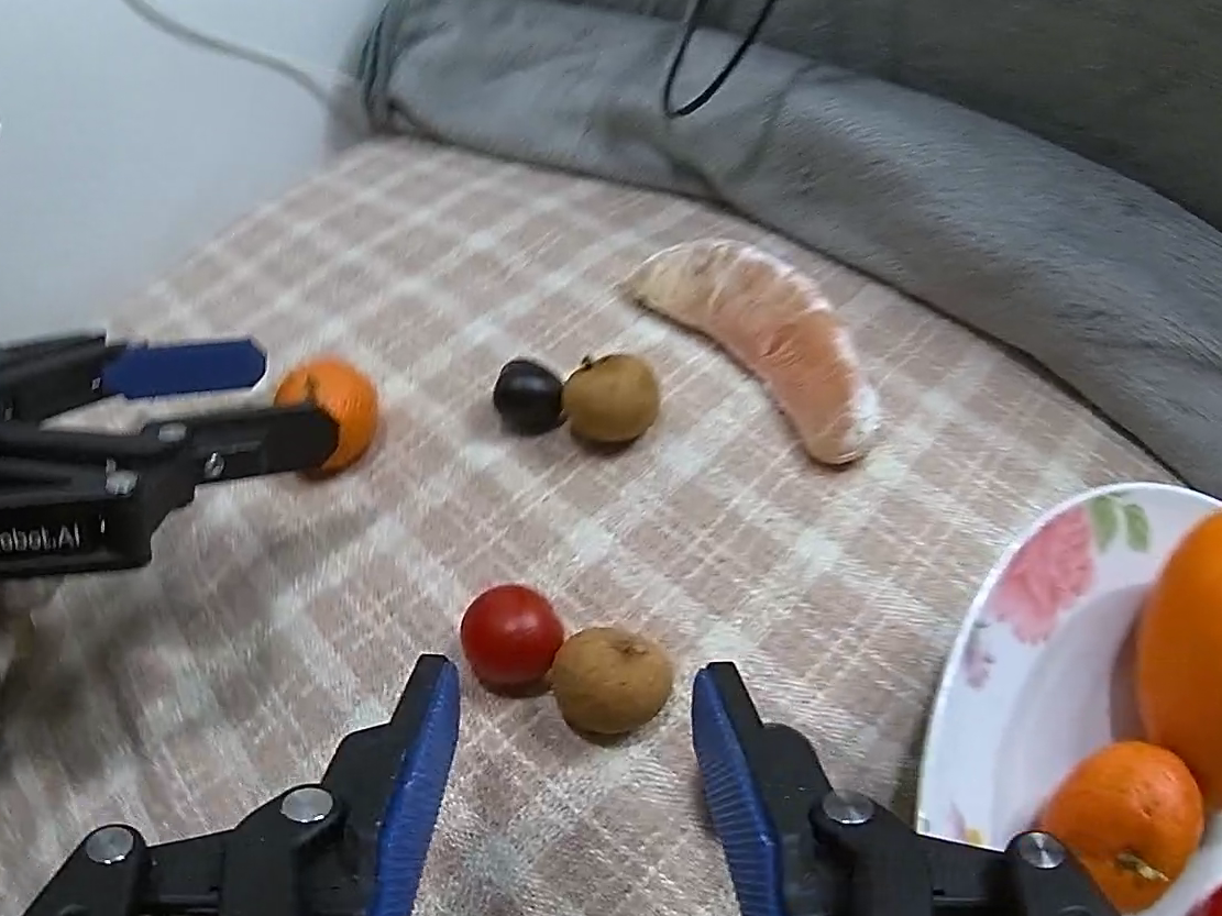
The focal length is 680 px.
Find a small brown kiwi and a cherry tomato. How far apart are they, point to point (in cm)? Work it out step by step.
Small brown kiwi: at (609, 676), depth: about 14.8 cm
Cherry tomato: at (512, 632), depth: about 15.9 cm
Offset across the image: about 2.4 cm
Depth offset = 15.9 - 14.8 = 1.1 cm
Straight-line distance = sqrt(offset across the image^2 + depth offset^2) = sqrt(2.4^2 + 1.1^2) = 2.6 cm
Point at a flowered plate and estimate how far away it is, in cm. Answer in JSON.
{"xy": [1037, 676], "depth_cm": 13.4}
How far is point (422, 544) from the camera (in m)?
0.199
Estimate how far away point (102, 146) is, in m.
0.272
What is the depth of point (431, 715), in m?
0.100
